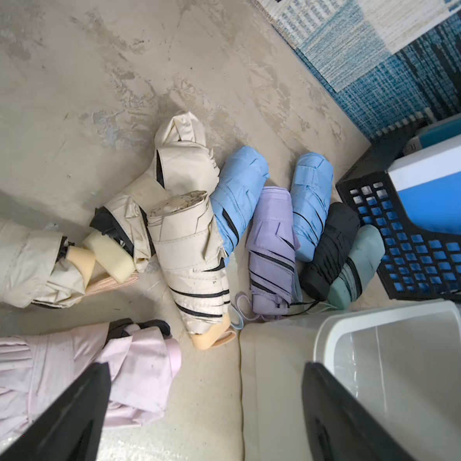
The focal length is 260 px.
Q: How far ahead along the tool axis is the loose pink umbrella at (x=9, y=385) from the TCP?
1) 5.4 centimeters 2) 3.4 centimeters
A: 1
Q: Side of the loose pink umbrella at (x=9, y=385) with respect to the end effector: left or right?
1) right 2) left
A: 2
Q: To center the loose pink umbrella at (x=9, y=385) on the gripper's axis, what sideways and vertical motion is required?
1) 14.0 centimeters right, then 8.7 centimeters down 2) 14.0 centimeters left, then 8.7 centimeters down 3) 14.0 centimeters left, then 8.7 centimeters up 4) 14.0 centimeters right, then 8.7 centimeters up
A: 2
